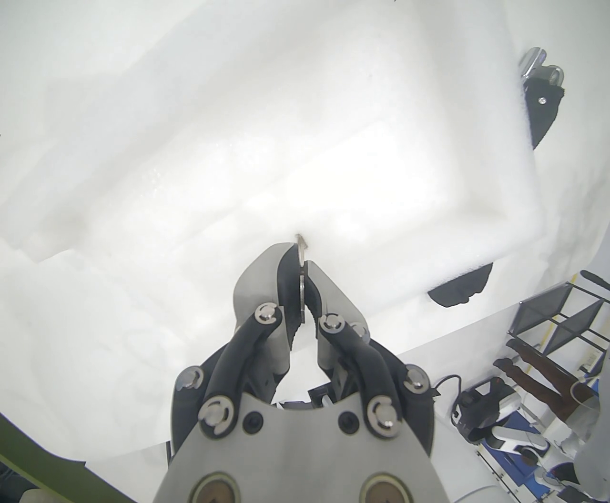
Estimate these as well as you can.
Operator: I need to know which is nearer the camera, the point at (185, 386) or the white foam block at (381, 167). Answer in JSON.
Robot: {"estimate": "point at (185, 386)"}
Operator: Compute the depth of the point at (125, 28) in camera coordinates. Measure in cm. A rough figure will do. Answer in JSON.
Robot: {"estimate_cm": 12}
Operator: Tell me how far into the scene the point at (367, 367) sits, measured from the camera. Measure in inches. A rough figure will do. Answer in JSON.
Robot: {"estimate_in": 3}
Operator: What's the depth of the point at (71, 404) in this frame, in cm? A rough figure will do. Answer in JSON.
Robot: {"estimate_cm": 20}
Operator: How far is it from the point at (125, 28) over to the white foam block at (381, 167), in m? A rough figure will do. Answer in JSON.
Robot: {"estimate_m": 0.20}
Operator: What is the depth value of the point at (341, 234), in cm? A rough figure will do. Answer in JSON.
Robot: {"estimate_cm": 21}
